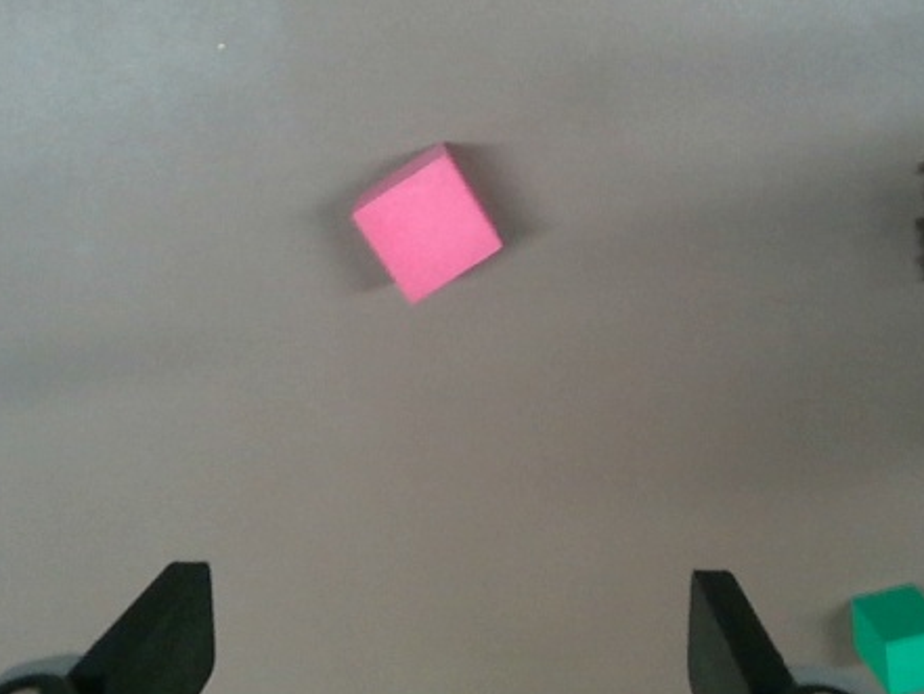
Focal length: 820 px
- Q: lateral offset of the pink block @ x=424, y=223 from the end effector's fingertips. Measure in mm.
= left by 32
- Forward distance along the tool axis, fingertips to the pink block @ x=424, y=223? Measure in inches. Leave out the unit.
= 10.8
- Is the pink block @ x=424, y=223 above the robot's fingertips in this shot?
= yes
